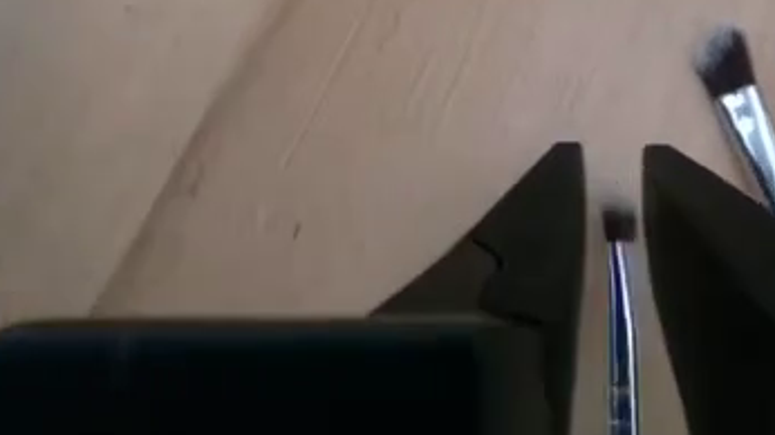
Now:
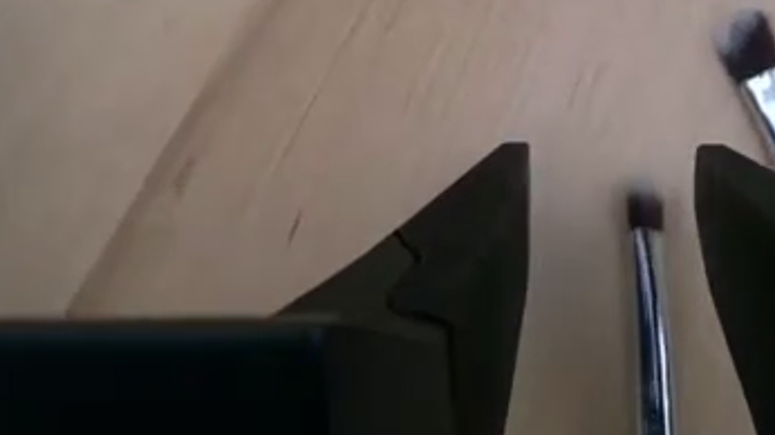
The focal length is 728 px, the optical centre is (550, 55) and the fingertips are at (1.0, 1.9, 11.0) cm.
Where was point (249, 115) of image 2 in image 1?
[255, 128]
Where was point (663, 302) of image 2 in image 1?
[632, 308]
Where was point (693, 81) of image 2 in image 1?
[672, 97]
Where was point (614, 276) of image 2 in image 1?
[592, 283]
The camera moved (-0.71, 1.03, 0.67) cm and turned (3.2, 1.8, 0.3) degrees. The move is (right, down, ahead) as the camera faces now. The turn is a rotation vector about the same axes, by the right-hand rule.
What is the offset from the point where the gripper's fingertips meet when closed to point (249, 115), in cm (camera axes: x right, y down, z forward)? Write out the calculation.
In image 1: (255, 128)
Lens distortion: small
Corrected for the turn = (255, 128) rotated by (-3.2, -1.8, -0.3) degrees = (226, 172)
Parallax in y = 172 − 115 = 57 px
Pixels from centre = 172 − 55 = 117 px
Depth = (focal length × move down − pixels from centre × move ahead) ÷ parallax = (728 × 1.03 − 117 × 0.67) ÷ 57 = (749.84 − 78.39) ÷ 57 = 671.45 ÷ 57 = 11.8 cm
Right of the camera = (x − centre x) × depth ÷ focal length = (249 − 550) × 11.8 ÷ 728 = -4.9 cm
Down from the camera = (y − centre y) × depth ÷ focal length = (115 − 55) × 11.8 ÷ 728 = 1.0 cm
From the fingertips = (right, down, depth) − fingertips = (-4.9, 1.0, 11.8) − (1.0, 1.9, 11.0) = (-5.9, -0.9, 0.8) cm
Between the fingers? no
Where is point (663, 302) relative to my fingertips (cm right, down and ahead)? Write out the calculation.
In image 1: (632, 308)
Lens distortion: small
Corrected for the turn = (632, 308) rotated by (-3.2, -1.8, -0.3) degrees = (612, 353)
Parallax in x = 612 − 663 = -51 px
Pixels from centre = 612 − 550 = 62 px
Depth = (focal length × move right − pixels from centre × move ahead) ÷ parallax = (728 × (-0.71) − 62 × 0.67) ÷ (-51) = (-516.88 − 41.54) ÷ (-51) = -558.42 ÷ (-51) = 10.9 cm
Right of the camera = (x − centre x) × depth ÷ focal length = (663 − 550) × 10.9 ÷ 728 = 1.7 cm
Down from the camera = (y − centre y) × depth ÷ focal length = (302 − 55) × 10.9 ÷ 728 = 3.7 cm
From the fingertips = (right, down, depth) − fingertips = (1.7, 3.7, 10.9) − (1.0, 1.9, 11.0) = (0.7, 1.8, -0.1) cm
Between the fingers? maybe
